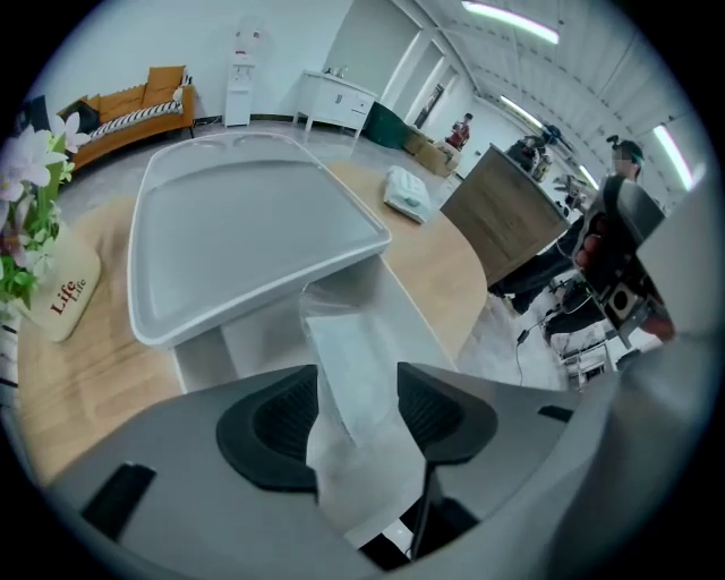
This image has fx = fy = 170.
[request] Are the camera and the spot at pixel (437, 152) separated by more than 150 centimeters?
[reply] Yes
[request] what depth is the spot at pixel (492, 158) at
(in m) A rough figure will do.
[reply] 0.52 meters
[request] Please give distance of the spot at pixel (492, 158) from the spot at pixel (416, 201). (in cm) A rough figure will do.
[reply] 58 centimeters
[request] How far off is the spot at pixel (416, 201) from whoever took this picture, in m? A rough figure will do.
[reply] 0.35 meters
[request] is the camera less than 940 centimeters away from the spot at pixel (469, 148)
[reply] Yes
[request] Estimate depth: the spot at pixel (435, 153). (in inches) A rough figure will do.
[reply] 110 inches
